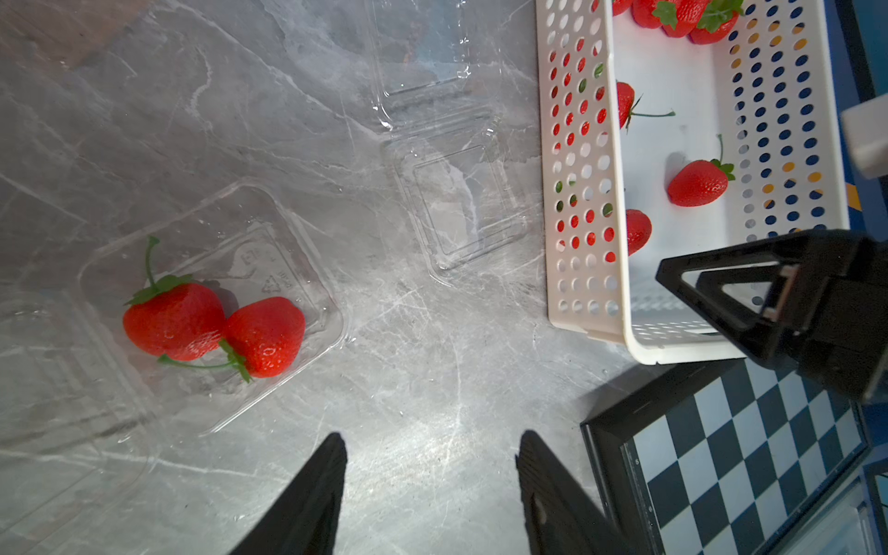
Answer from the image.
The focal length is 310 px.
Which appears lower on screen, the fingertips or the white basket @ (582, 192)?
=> The fingertips are lower in the shot.
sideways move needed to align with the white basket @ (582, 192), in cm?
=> About 10.4 centimeters right, I think.
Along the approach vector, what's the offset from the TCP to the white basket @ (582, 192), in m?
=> About 0.159 meters.
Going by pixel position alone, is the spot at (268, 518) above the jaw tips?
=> No.
